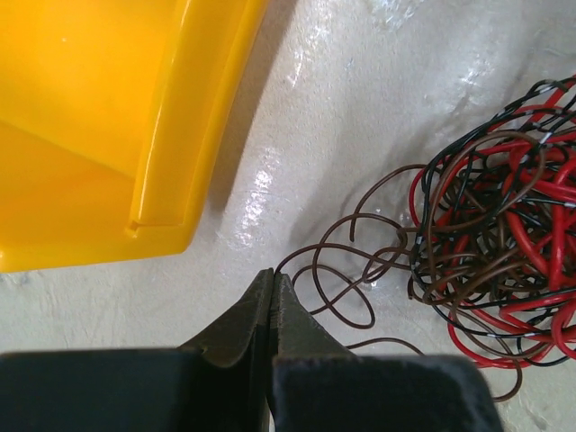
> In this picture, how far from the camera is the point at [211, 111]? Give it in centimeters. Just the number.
13
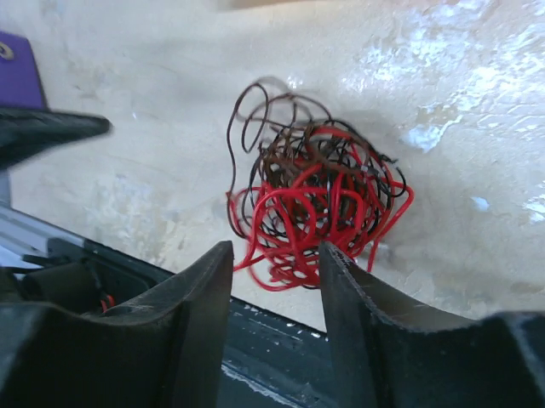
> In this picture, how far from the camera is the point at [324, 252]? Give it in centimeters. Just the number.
13
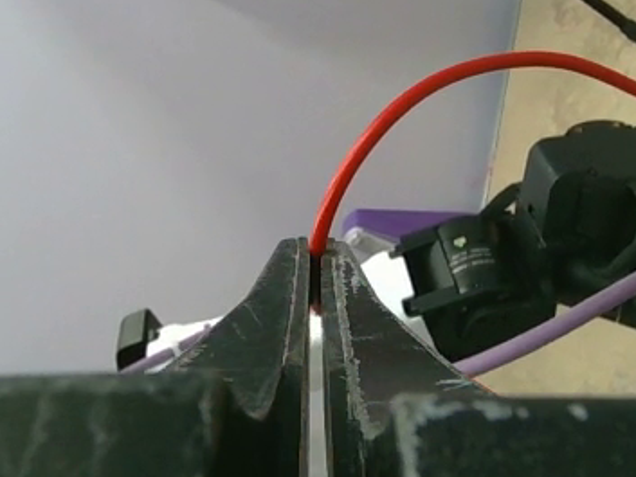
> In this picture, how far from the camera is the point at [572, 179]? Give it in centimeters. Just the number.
37
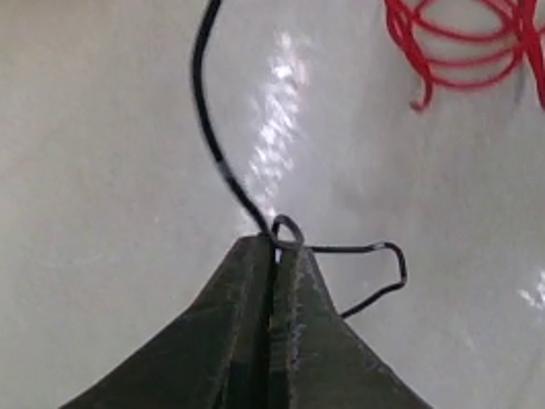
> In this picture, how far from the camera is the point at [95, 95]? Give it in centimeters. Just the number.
21
